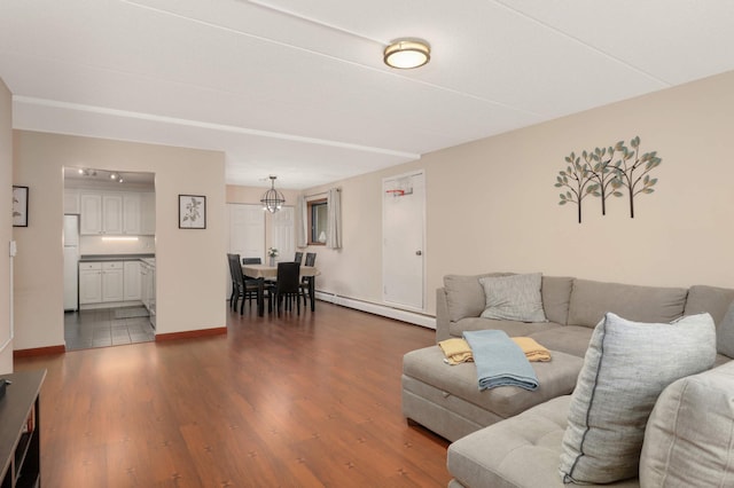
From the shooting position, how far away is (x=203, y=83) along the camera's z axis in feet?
9.85

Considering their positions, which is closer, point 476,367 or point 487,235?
point 476,367

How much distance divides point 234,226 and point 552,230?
20.8 ft

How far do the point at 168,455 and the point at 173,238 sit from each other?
10.4ft

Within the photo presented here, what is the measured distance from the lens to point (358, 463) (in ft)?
7.33

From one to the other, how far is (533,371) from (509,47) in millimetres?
1892

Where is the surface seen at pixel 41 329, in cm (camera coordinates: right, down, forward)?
(-339, 89, 433)

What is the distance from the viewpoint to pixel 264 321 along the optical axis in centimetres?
609

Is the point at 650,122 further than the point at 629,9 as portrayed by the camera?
Yes

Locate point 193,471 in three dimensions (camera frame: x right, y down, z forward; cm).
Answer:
(-91, 119, 217)

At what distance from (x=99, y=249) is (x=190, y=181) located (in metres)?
3.60

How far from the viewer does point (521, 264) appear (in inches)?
173

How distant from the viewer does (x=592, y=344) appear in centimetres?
122

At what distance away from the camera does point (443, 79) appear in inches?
118

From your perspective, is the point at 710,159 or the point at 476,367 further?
the point at 710,159

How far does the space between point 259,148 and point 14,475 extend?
4213 mm

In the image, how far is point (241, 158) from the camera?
572cm

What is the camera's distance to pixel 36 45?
242cm

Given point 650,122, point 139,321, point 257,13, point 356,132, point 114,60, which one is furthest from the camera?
point 139,321

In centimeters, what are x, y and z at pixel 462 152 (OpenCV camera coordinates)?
(117, -111, 506)

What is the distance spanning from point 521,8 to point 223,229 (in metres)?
4.23

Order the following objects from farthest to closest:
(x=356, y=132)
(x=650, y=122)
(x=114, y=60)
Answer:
1. (x=356, y=132)
2. (x=650, y=122)
3. (x=114, y=60)

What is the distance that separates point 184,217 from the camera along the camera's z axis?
5.04m
